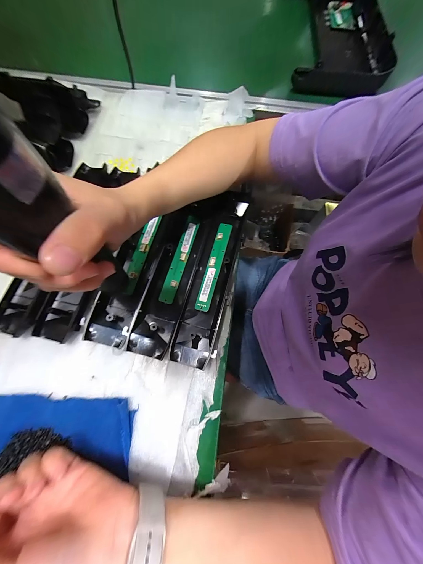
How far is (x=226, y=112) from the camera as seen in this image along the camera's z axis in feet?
1.34

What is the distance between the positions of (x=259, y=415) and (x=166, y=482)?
0.84 metres

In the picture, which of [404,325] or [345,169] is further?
[345,169]

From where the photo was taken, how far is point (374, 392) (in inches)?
7.78

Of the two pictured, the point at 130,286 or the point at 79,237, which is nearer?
the point at 79,237

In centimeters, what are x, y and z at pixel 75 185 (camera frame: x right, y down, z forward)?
(-9.0, -6.4, 13.7)

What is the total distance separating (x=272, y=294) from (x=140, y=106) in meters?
0.45

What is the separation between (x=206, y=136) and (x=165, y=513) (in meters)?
0.39

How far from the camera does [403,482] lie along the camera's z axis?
170mm

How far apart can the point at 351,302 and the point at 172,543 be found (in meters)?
0.26

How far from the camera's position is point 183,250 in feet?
0.98

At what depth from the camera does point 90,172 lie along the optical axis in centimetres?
34.6

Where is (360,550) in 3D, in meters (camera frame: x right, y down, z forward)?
(0.128, 0.230, 0.177)

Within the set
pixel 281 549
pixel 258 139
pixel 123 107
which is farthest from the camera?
pixel 123 107

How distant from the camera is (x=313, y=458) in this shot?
1.858ft

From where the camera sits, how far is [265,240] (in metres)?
1.11

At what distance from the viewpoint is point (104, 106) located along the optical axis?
39.9cm

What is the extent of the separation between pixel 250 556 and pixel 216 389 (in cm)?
13.3

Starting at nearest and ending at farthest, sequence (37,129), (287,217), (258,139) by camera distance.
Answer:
(258,139) → (37,129) → (287,217)

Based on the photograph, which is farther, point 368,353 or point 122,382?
point 122,382

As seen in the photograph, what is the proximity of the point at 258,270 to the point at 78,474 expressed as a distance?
1.449 ft

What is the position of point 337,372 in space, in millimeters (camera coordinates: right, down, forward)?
(139, 100, 228)

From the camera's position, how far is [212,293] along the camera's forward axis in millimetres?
284
